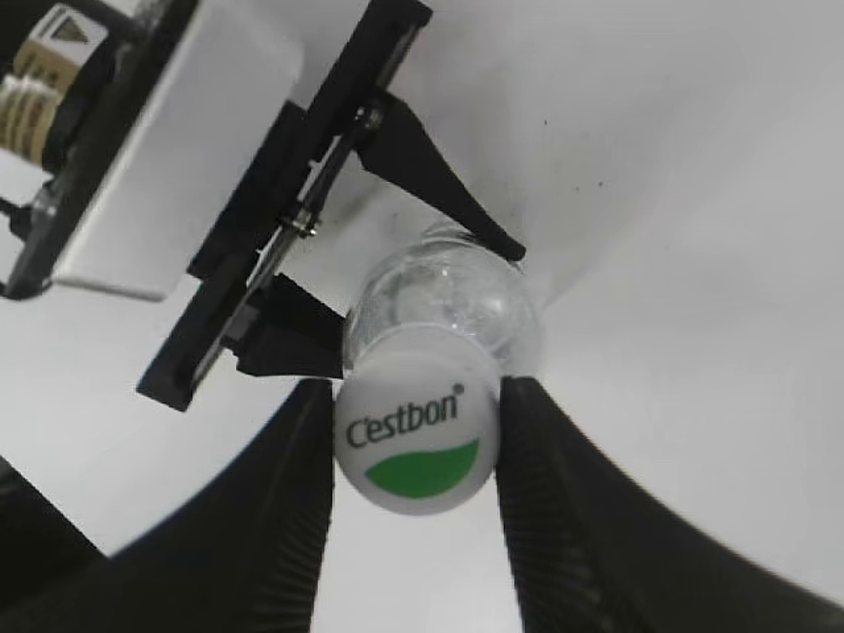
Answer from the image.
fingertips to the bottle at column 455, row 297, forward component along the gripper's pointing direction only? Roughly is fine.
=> About 3 cm.
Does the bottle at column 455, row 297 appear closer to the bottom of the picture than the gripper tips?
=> No.
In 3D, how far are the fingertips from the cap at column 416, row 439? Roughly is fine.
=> Something like 1 cm.
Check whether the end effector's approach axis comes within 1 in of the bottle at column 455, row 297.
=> yes
